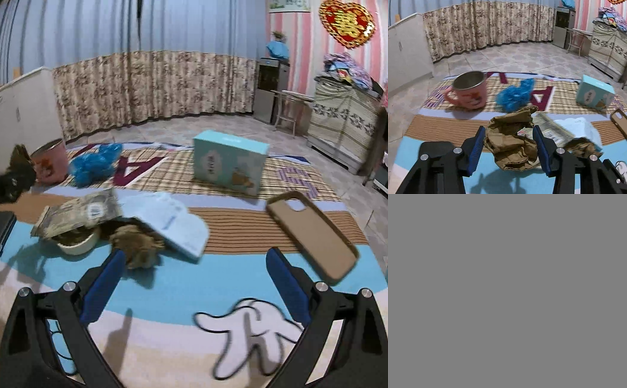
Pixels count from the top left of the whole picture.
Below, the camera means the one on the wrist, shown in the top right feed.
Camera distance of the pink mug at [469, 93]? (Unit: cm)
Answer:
22.4 cm
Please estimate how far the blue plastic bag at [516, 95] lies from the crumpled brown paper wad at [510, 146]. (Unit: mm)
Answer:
172 mm
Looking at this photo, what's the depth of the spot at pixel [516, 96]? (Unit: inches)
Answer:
10.1 in
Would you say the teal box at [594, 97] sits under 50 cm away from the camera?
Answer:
yes
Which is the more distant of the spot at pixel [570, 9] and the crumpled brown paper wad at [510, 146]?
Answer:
the spot at pixel [570, 9]
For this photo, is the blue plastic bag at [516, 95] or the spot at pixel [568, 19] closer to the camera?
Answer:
the blue plastic bag at [516, 95]
